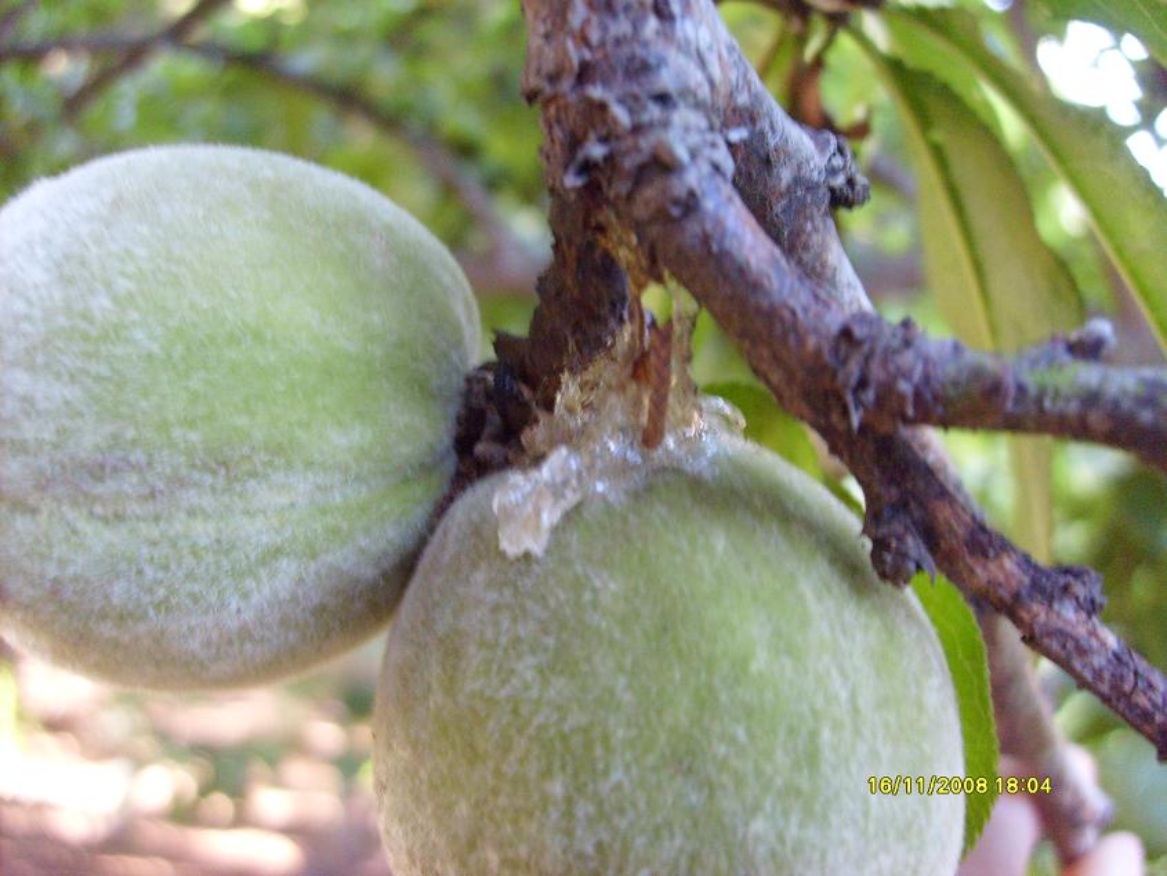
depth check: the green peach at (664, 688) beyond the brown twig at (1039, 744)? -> No
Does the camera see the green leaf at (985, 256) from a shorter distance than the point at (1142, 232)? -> No
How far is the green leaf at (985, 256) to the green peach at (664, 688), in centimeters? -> 6.9 centimeters
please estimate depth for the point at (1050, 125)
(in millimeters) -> 143 millimeters
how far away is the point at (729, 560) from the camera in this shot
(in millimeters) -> 113 millimeters
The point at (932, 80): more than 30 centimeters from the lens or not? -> No
